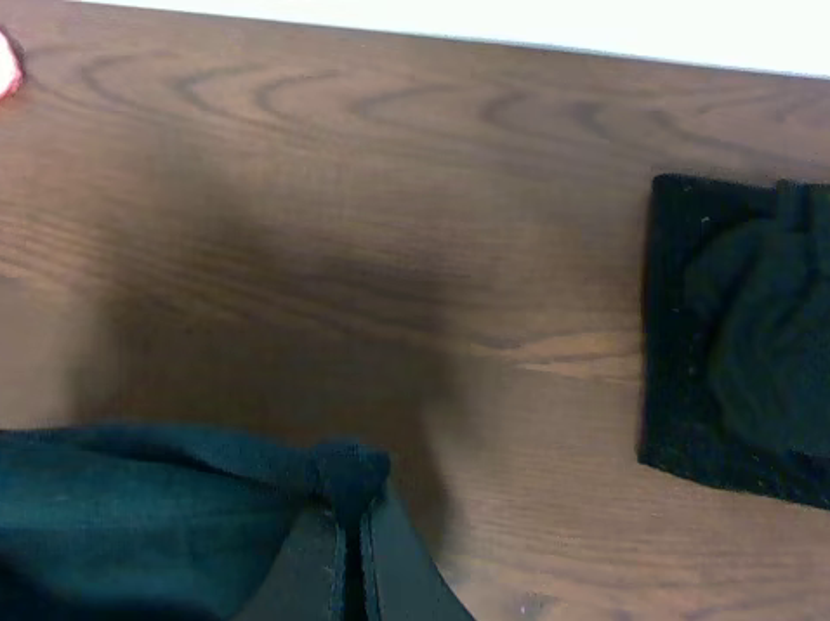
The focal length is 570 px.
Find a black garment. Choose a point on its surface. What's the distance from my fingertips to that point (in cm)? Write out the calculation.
Where the fingertips would meet: pixel (353, 516), depth ≈ 9.5 cm
Black garment: pixel (782, 276), depth ≈ 41.4 cm
Ahead = object depth − fingertip depth = 41.4 − 9.5 = 31.9 cm
Right of the fingertips ≈ 31.8 cm
Down from the fingertips ≈ -5.9 cm
Total distance = √(ahead² + right² + down²) = √(31.9² + 31.8² + (-5.9)²) = 45.4 cm
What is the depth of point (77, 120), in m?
0.604
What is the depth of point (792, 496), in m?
0.421
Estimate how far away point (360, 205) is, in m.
0.555
